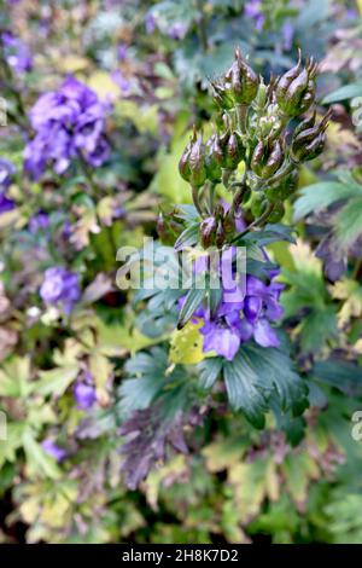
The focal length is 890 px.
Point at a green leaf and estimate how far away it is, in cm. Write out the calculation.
Pixel: (279, 376)
Endpoints: (251, 343), (304, 409)
Size in pixels = √((304 − 251)² + (409 − 343)²) = 85 px
Real size ≈ 2.9 cm
Depth = focal length × real size / size in pixels = 890 × 2.9 / 85 = 30.4 cm
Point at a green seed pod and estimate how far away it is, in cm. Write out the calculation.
Pixel: (297, 90)
Endpoints: (286, 115), (309, 61)
Size in pixels = √((309 − 286)² + (115 − 61)²) = 59 px
Real size ≈ 1.7 cm
Depth = focal length × real size / size in pixels = 890 × 1.7 / 59 = 25.6 cm
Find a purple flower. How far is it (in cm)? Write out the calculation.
Pixel: (239, 311)
Endpoints: (229, 360), (264, 253)
Size in pixels = √((264 − 229)² + (360 − 253)²) = 113 px
Real size ≈ 3.8 cm
Depth = focal length × real size / size in pixels = 890 × 3.8 / 113 = 29.9 cm
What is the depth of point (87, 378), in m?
0.394
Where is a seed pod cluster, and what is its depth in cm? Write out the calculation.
Pixel: (254, 145)
Endpoints: (203, 242), (299, 51)
Size in pixels = √((299 − 203)² + (242 − 51)²) = 214 px
Real size ≈ 6.5 cm
Depth = focal length × real size / size in pixels = 890 × 6.5 / 214 = 27.0 cm
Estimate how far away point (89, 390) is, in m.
0.390
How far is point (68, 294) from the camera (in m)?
0.404
